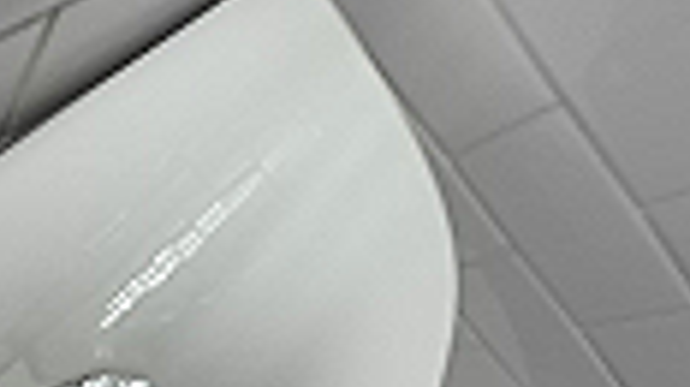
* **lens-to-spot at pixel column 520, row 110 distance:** 12.1 inches.
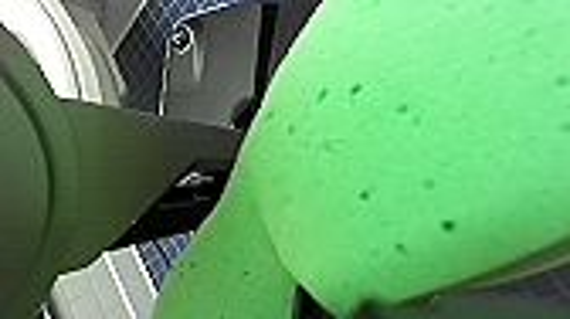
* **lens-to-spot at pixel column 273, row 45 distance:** 21.0 inches.
